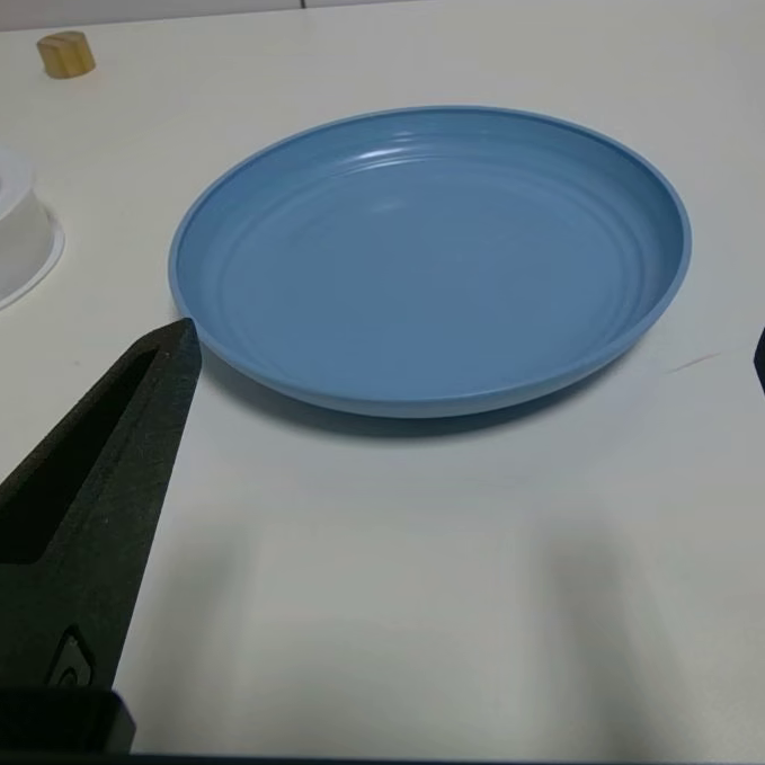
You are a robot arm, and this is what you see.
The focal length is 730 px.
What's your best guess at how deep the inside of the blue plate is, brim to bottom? 0.02 m
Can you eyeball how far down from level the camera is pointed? 45 degrees
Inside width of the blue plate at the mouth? 0.19 m
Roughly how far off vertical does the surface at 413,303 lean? 89 degrees
